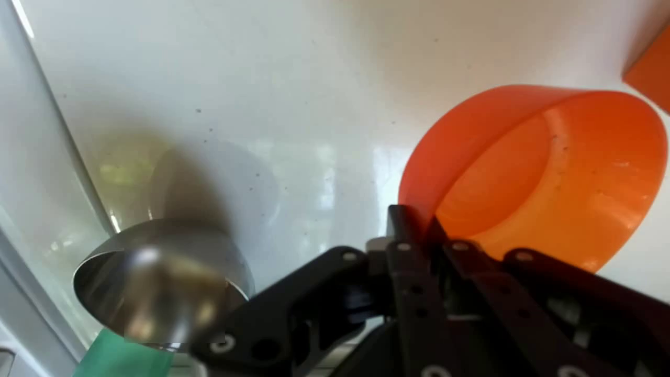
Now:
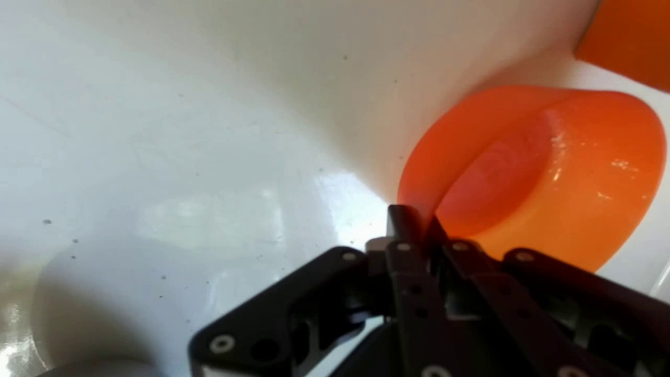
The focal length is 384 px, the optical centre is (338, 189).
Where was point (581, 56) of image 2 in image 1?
[626, 80]
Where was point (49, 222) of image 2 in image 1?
[199, 111]
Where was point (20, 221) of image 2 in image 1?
[183, 105]
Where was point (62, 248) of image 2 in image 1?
[201, 132]
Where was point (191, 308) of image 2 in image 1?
[269, 204]
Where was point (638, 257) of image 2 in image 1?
[650, 278]
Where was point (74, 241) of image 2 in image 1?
[210, 129]
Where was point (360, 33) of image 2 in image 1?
[453, 24]
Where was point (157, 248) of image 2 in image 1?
[262, 150]
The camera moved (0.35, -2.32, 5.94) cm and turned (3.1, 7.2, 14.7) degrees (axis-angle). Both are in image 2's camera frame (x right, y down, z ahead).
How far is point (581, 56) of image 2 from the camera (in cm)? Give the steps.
Match in image 1: (626, 80)
Lens distortion: small
Without the rotation = (626, 80) rotated by (-3.1, -7.2, -14.7) degrees = (523, 52)
Disparity in x = 523 - 581 = -58 px
Pixels from centre = 523 - 338 = 185 px
Depth = (focal length · move right - pixels from centre · move ahead) / disparity = (384 · 0.35 - 185 · 5.94) / (-58) = (134.4 - 1098.9) / (-58) = -964.5 / (-58) = 16.6 cm
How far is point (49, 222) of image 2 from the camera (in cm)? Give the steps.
Match in image 1: (199, 111)
Lens distortion: small
Without the rotation = (199, 111) rotated by (-3.1, -7.2, -14.7) degrees = (129, 174)
Disparity in x = 129 - 49 = 80 px
Pixels from centre = 129 - 338 = -209 px
Depth = (focal length · move right - pixels from centre · move ahead) / disparity = (384 · 0.35 - (-209) · 5.94) / 80 = (134.4 - (-1241.46)) / 80 = 1375.86 / 80 = 17.2 cm
